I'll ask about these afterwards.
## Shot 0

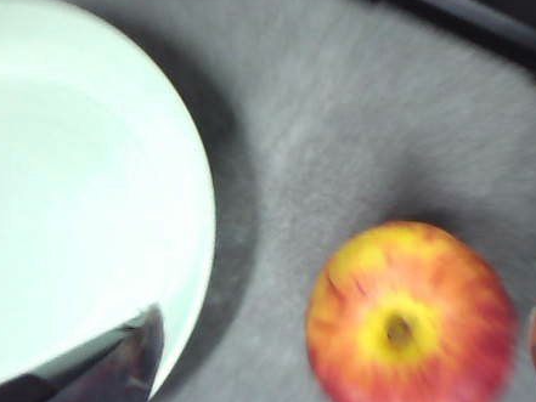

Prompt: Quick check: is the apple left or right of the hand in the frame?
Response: right

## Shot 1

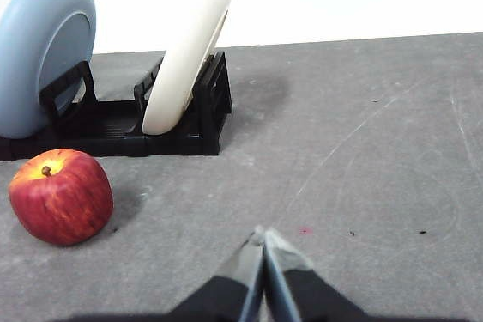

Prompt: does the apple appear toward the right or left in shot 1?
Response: left

